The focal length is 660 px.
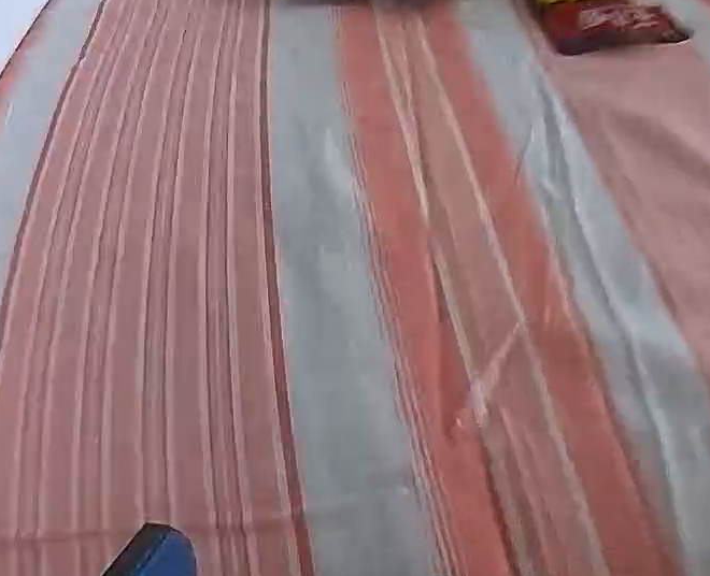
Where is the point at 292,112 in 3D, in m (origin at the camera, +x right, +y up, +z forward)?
(-0.023, 0.061, 0.224)

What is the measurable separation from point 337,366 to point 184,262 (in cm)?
5.6

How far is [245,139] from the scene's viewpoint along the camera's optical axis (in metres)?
0.216

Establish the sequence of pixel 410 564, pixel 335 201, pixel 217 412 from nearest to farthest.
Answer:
pixel 410 564, pixel 217 412, pixel 335 201

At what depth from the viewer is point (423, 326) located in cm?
16.9

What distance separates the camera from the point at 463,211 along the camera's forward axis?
0.194m

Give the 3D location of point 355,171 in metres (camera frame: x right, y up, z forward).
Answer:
(0.000, 0.036, 0.205)

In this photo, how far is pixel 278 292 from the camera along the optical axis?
17.7 cm

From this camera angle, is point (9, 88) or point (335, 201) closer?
point (335, 201)

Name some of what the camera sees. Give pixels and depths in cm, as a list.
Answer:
- red-and-white striped cloth (417,265): 18.2 cm

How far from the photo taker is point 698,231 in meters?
0.188

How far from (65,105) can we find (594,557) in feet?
0.770

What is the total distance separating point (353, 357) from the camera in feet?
0.538

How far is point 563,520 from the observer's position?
0.447ft

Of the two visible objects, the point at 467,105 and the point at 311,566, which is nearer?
the point at 311,566

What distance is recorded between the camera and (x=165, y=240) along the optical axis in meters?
0.190

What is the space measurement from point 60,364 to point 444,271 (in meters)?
0.108

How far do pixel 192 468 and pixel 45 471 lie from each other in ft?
0.127
